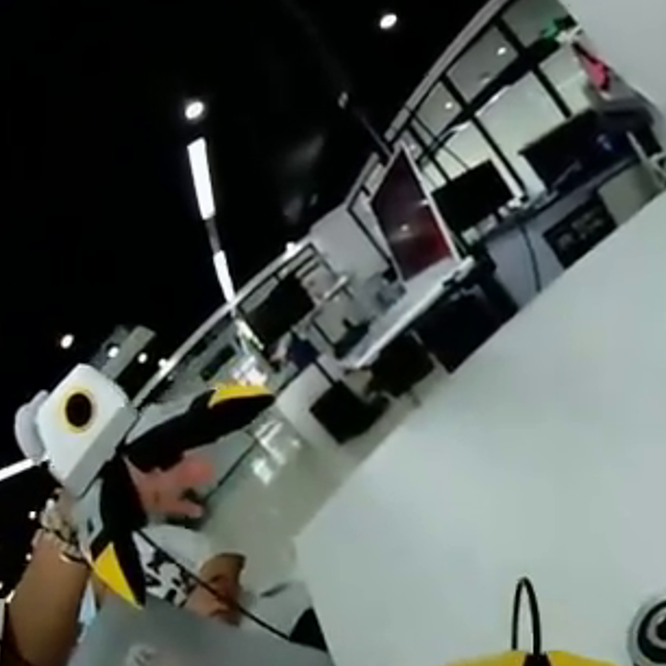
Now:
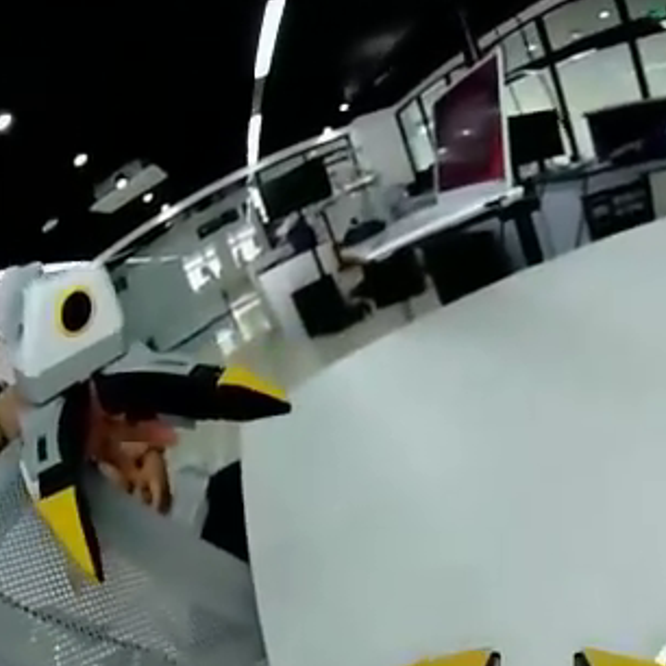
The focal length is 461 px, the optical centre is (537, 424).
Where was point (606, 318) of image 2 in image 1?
[571, 354]
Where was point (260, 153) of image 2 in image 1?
[234, 286]
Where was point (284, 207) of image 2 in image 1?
[274, 331]
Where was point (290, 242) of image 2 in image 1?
[292, 361]
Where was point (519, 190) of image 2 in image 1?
[468, 260]
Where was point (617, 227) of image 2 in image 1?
[579, 252]
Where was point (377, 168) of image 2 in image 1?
[349, 267]
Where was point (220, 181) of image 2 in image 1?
[206, 323]
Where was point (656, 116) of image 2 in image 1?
[583, 131]
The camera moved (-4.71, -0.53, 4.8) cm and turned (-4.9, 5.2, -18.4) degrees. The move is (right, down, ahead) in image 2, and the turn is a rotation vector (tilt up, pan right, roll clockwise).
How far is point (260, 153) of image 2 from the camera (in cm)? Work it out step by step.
In image 1: (234, 286)
Lens distortion: too large to triangulate
Depth by eye ≈ 357.5 cm
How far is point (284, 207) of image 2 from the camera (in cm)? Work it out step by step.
In image 1: (274, 331)
Lens distortion: too large to triangulate
Depth by eye ≈ 259.1 cm
